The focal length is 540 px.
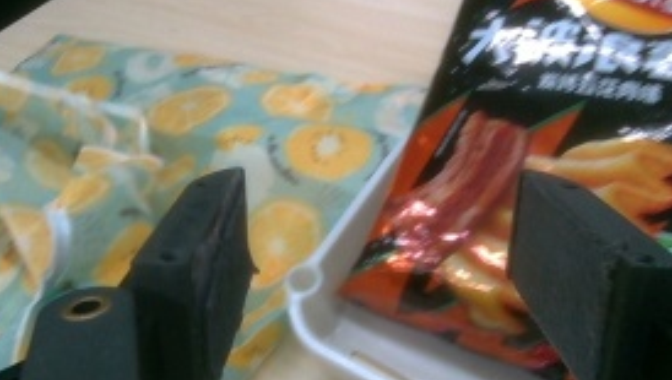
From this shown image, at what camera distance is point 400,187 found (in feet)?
0.754

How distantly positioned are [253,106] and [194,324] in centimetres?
27.0

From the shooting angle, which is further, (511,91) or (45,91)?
(45,91)

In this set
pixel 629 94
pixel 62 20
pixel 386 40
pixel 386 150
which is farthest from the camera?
pixel 62 20

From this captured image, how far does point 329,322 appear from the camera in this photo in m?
0.244

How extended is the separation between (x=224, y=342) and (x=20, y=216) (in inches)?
7.43

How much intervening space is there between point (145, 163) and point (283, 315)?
0.102 meters

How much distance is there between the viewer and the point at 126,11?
19.21 inches

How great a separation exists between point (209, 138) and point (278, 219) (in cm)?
6.1

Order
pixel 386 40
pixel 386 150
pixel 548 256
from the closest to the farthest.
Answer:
pixel 548 256 → pixel 386 150 → pixel 386 40

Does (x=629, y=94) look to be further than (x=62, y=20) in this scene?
No

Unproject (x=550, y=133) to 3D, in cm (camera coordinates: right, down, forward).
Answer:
(8.2, -2.2, 20.4)

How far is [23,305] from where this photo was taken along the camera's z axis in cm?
29.1

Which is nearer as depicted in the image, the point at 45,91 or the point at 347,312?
the point at 347,312

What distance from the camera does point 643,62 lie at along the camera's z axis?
0.657ft

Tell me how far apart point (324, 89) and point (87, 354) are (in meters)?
0.315

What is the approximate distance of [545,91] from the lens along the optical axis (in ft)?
0.687

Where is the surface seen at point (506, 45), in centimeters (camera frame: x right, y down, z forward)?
(7.2, -6.1, 22.4)

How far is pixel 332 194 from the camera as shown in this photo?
284 mm

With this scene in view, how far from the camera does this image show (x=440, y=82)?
0.778 feet

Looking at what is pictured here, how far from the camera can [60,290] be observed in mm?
198

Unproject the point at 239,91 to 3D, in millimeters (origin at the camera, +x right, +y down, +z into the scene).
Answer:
(-62, -63, 340)

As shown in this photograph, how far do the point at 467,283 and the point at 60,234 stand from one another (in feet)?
0.500
